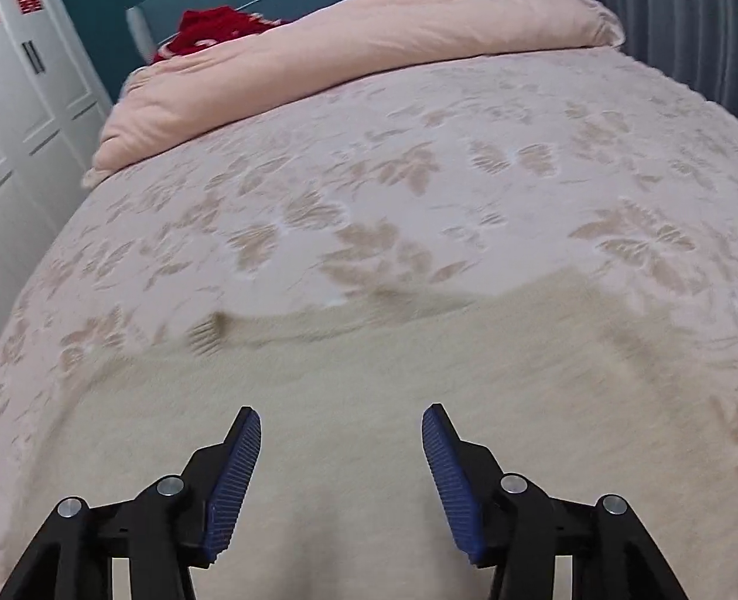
Please report the distance between the lens and the spot at pixel <531, 183>. (Unit: millimetres) Answer: 360 mm
Give the pixel coordinates of a beige knitted garment. Answer: <399, 430>
Please compute the straight-line distance between the spot at pixel <213, 41> and the bed at <457, 166>. (Unit: millimetres) Answer: 1084 mm
distance camera the spot at pixel <147, 465>
(Unit: millimetres) Answer: 211 mm
